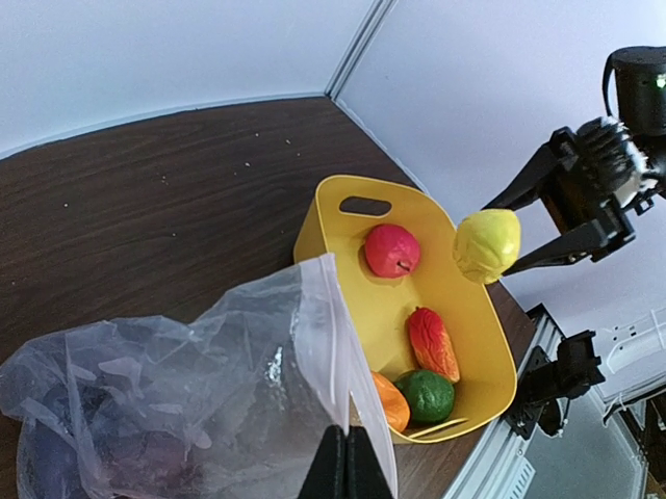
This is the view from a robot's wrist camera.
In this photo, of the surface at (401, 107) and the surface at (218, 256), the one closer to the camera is the surface at (218, 256).
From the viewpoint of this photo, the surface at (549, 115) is 20.8 in away.
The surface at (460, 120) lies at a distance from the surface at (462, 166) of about 3.9 in.
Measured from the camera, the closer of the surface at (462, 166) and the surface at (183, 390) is the surface at (183, 390).
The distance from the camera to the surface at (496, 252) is 7.9 in.
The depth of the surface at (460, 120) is 25.5 in.
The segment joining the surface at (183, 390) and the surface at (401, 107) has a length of 27.4 in.
